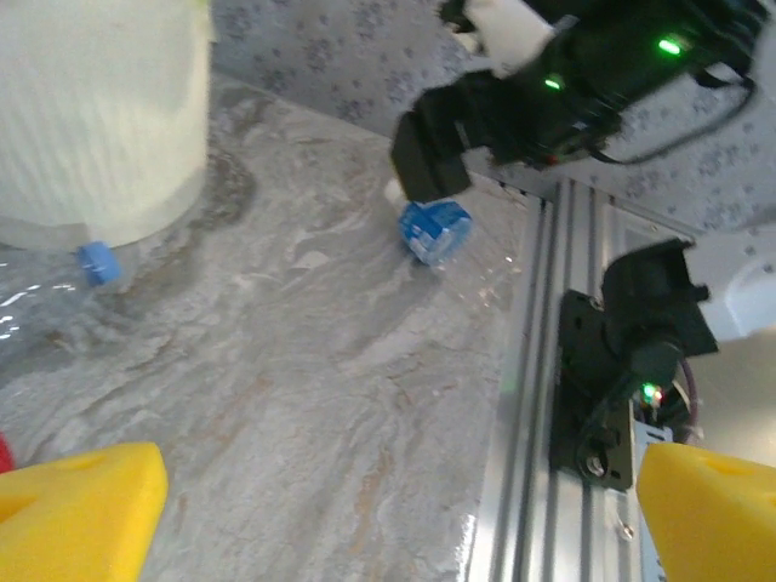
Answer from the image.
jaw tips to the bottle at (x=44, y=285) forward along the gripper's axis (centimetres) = 26.7
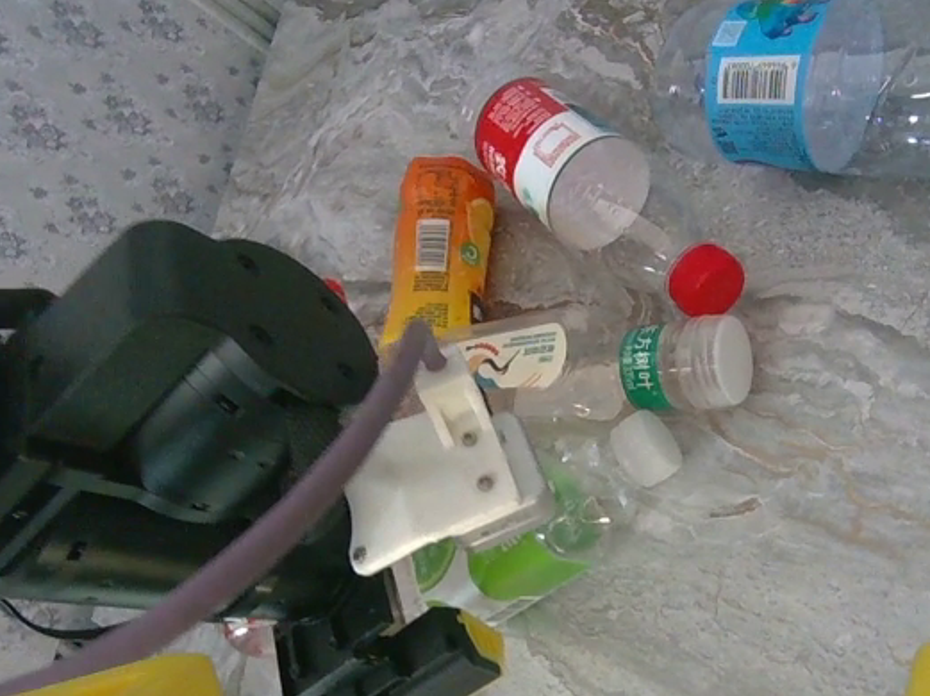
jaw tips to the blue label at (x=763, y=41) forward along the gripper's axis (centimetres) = 25.4
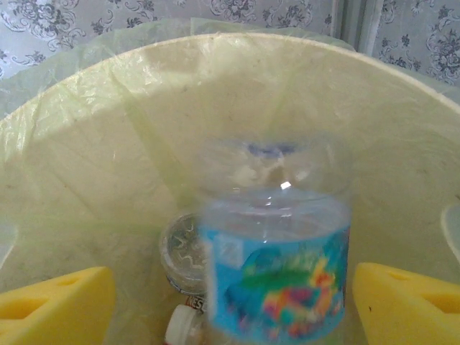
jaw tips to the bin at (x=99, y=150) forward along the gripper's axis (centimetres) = 11.0
